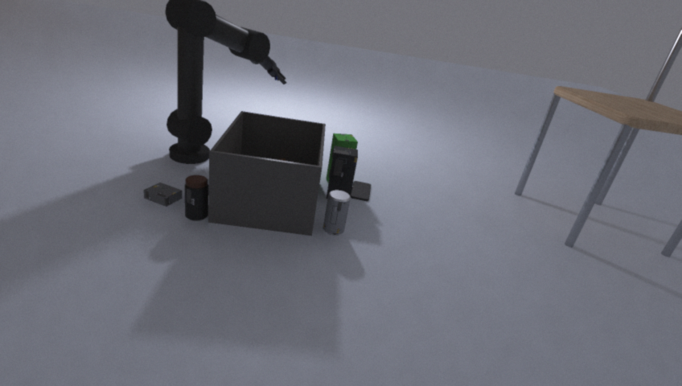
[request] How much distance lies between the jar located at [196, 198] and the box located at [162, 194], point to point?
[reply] ~15.5 centimetres
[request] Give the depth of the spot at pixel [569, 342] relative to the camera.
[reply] ~95.3 centimetres
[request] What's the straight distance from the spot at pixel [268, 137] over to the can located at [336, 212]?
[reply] ~46.1 centimetres
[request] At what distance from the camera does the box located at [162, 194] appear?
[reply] ~120.2 centimetres
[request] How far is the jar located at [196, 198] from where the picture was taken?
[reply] ~111.9 centimetres
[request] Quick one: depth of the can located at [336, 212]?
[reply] ~116.8 centimetres
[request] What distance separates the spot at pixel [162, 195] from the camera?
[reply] ~119.3 centimetres
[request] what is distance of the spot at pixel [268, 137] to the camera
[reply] ~145.8 centimetres
